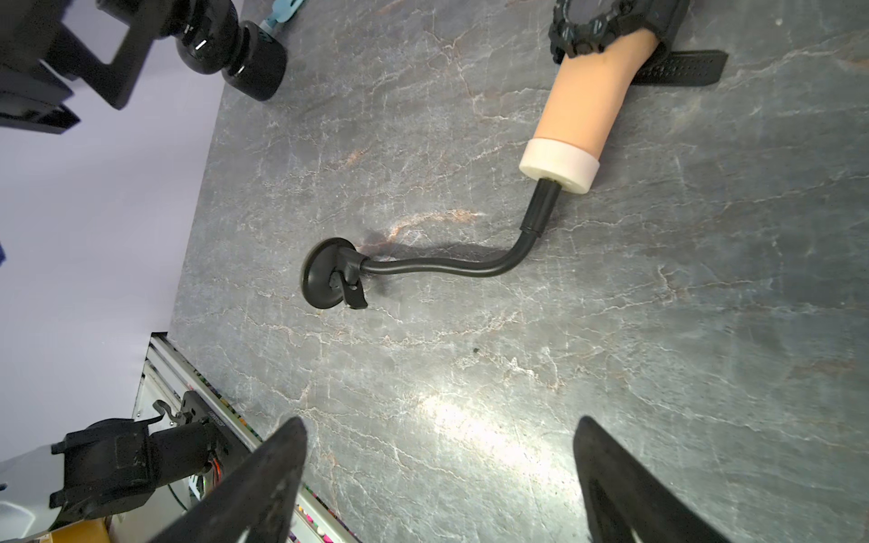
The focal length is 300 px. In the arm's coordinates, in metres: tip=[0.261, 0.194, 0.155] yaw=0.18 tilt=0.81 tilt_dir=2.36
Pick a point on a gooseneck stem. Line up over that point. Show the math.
Gooseneck stem: at (447, 266)
Spot straight below the gripper: (543, 374)
Error right in the image ≈ -0.067 m
Error up in the image ≈ 0.075 m
Image right, in the arm's axes = (cos(yaw), sin(yaw)) = (cos(0.18), sin(0.18)) = (0.984, 0.179)
Image up, in the arm's axes = (-sin(yaw), cos(yaw)) = (-0.179, 0.984)
Move = error right * image right + error up * image up = -0.067 * (0.984, 0.179) + 0.075 * (-0.179, 0.984) = (-0.079, 0.062) m
Goal = tip + move = (0.261, 0.194) + (-0.079, 0.062) = (0.182, 0.256) m
Length of the move = sqrt((-0.079)^2 + 0.062^2) = 0.100 m
Lined up already (within 0.02 m)? 0.100 >= 0.02, so no
